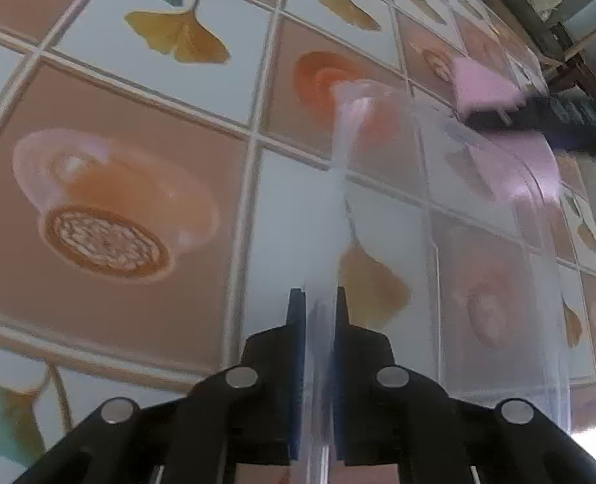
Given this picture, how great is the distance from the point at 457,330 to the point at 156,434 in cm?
14.8

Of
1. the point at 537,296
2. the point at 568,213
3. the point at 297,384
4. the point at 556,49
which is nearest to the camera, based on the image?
the point at 297,384

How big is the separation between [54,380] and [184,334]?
0.044m

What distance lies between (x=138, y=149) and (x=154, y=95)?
0.089 feet

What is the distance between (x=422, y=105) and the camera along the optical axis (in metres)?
0.236

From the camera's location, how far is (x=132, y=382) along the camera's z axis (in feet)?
0.350

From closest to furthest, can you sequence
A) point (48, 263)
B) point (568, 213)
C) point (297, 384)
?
point (297, 384), point (48, 263), point (568, 213)

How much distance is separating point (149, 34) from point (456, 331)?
0.645 ft

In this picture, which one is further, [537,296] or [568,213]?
[568,213]

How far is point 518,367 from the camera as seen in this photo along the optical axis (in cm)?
18.7

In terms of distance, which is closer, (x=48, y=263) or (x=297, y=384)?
(x=297, y=384)

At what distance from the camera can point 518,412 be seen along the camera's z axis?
6.4 cm

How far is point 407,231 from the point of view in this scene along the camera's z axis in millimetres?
187

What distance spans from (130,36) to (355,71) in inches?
5.14

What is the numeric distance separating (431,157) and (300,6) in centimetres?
12.5

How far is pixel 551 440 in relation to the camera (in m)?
0.056

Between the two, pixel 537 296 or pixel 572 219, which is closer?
pixel 537 296

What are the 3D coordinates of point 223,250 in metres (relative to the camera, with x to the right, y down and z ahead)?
(-0.026, 0.003, 0.138)

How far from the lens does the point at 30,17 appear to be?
0.121 meters

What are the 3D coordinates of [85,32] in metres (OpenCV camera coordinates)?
(-0.091, -0.085, 0.135)

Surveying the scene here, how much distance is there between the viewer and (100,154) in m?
0.125

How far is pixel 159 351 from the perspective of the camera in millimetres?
114

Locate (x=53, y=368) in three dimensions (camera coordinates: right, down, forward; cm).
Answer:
(-7.0, 3.8, 9.5)
